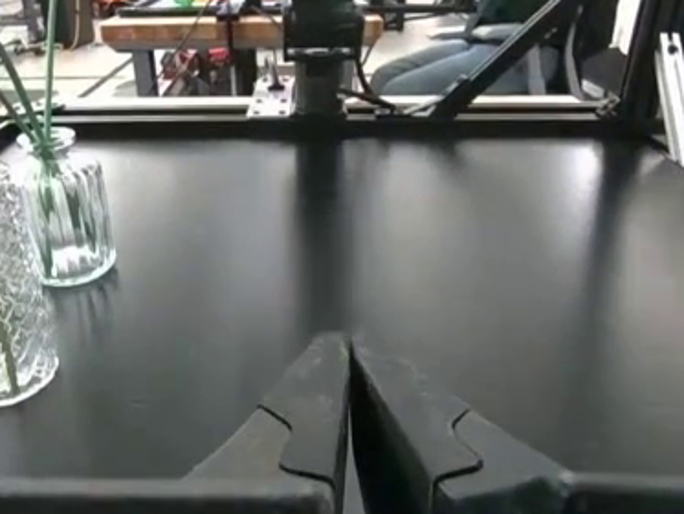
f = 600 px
The surface at (321,70) is more remote from the camera than the surface at (635,191) by ten centimetres.
The surface at (622,353) is more remote from the camera than the surface at (609,465) by seven centimetres.
The surface at (497,167) is more remote from the camera than the surface at (507,347) by twenty-five centimetres.
From where the picture was taken, the surface at (639,87) is about sixty-eight centimetres away.
distance from the surface at (639,87) to the surface at (497,167) is roughly twenty-one centimetres
The distance separating the surface at (635,191) and the surface at (622,353) is roughly twenty-five centimetres.
